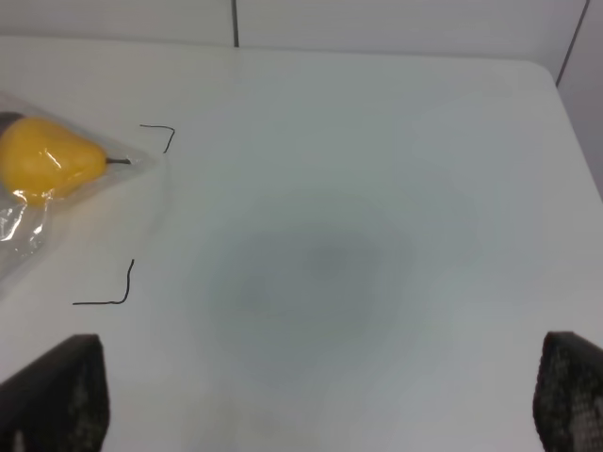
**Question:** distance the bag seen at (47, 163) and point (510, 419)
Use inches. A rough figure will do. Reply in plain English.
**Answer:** The Euclidean distance from the bag seen at (47, 163) to point (510, 419) measures 17 inches.

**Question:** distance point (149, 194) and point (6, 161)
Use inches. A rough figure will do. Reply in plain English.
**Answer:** The Euclidean distance from point (149, 194) to point (6, 161) measures 5 inches.

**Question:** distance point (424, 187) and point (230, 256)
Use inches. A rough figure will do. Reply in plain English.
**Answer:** The Euclidean distance from point (424, 187) to point (230, 256) measures 8 inches.

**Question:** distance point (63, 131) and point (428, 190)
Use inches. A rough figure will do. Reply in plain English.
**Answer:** The Euclidean distance from point (63, 131) to point (428, 190) measures 13 inches.

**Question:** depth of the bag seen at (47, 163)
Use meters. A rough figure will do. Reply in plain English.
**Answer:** From where the picture was taken, the bag seen at (47, 163) is about 0.50 meters away.

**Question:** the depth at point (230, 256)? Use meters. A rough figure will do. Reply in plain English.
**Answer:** Seen from the camera, point (230, 256) lies at a depth of 0.48 meters.

